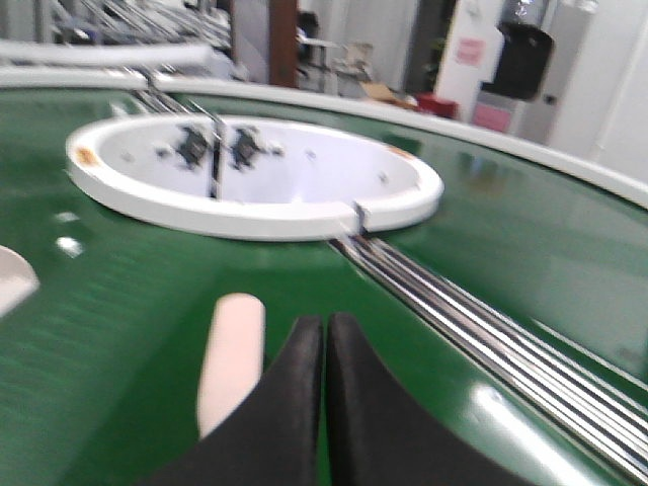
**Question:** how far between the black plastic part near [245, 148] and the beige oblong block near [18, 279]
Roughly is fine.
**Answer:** 692 mm.

